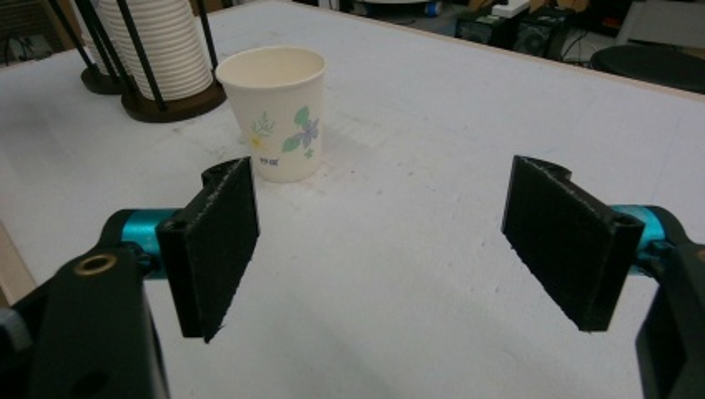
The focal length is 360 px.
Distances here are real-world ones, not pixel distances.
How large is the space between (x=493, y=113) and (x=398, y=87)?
0.106 metres

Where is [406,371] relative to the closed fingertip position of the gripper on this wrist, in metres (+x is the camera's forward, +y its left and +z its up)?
(0.056, -0.017, -0.074)

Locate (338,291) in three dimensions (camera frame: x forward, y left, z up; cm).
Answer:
(20.2, 0.8, -5.2)

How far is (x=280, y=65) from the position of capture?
27.0 cm

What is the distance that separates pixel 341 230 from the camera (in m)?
0.238

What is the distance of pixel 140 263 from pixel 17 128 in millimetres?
402

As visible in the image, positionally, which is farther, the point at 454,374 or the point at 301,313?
the point at 301,313

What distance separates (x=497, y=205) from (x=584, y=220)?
17.7cm

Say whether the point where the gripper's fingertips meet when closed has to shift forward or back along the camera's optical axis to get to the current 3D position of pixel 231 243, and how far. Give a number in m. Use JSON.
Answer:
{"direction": "back", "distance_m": 0.019}

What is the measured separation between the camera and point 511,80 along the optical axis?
400 mm

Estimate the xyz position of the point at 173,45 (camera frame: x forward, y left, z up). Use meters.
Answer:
(0.333, 0.165, 0.142)

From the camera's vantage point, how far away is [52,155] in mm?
313

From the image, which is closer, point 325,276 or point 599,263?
point 599,263

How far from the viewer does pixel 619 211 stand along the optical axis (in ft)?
0.276

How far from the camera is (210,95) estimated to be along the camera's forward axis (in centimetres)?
36.9

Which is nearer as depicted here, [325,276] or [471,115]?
[325,276]

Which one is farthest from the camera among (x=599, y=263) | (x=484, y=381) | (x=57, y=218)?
(x=57, y=218)

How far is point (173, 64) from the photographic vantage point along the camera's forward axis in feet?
1.117

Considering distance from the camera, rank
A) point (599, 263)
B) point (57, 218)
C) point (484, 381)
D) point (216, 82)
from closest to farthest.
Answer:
1. point (599, 263)
2. point (484, 381)
3. point (57, 218)
4. point (216, 82)

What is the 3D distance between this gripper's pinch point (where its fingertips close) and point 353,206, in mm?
141

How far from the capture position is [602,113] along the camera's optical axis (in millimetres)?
340

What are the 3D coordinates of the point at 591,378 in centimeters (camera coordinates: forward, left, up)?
(16.4, -11.0, -8.2)

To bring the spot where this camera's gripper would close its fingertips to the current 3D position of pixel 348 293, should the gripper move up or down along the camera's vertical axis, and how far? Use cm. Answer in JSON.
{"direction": "down", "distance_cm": 4.6}

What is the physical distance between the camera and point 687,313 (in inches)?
2.37

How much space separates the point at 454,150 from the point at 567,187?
22.0 cm

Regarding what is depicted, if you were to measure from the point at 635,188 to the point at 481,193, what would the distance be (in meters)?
0.113

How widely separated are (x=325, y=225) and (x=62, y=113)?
12.85 inches
